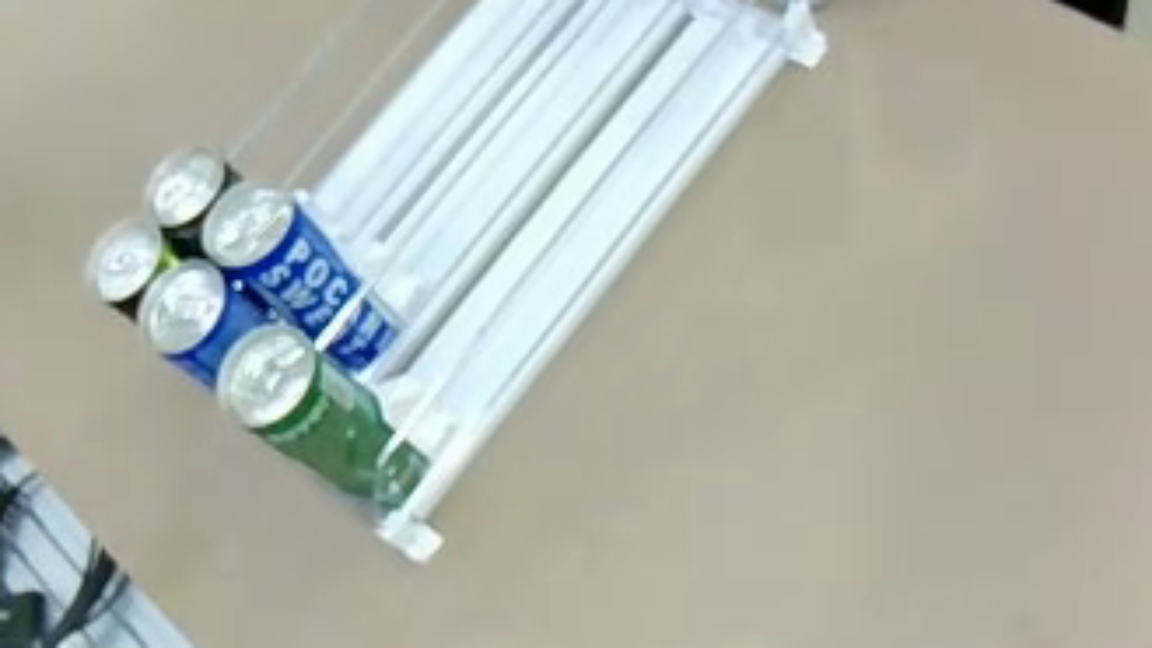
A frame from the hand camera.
Grasp planning: width of the green can located at column 285, row 390? Report lengths in centimeters. Answer: 4.9 centimetres
